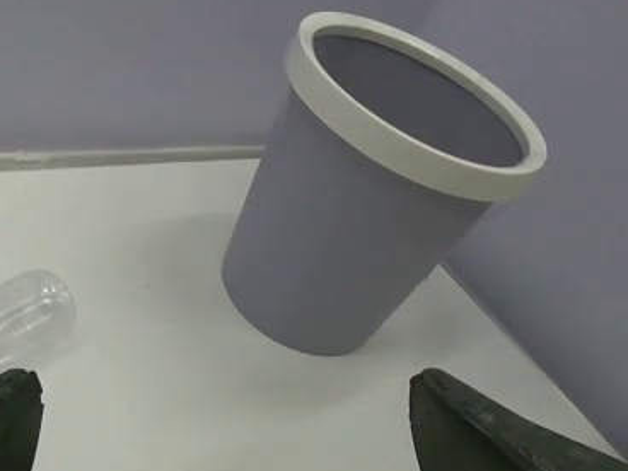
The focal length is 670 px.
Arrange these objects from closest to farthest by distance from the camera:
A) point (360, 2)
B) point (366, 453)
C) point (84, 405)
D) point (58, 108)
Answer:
point (84, 405)
point (366, 453)
point (58, 108)
point (360, 2)

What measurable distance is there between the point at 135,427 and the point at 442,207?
1.030 feet

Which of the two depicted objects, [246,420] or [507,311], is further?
[507,311]

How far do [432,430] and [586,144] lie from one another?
816 millimetres

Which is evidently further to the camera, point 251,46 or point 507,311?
point 507,311

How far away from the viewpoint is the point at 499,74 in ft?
3.104

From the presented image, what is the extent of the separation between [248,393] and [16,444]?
0.509 meters

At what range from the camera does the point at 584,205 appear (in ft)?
2.871

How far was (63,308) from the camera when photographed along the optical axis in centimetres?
56.0

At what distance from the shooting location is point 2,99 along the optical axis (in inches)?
27.23

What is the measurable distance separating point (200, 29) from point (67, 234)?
29.1 cm

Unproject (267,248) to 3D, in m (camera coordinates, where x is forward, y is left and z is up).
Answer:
(0.648, 0.046, -0.013)

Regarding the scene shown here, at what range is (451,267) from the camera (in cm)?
101.9

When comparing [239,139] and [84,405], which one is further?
[239,139]

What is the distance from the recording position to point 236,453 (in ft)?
1.846

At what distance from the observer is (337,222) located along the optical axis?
0.591 metres

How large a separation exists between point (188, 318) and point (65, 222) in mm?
166

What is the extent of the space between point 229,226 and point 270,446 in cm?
30.2

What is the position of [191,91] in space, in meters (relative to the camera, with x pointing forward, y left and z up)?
(0.849, 0.155, 0.180)

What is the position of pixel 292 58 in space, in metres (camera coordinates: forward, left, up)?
(0.578, 0.019, 0.147)

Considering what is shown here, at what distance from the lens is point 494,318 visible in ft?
3.033

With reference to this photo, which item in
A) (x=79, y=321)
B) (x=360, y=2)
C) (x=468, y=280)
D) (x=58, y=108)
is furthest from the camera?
(x=468, y=280)

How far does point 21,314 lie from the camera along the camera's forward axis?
527mm
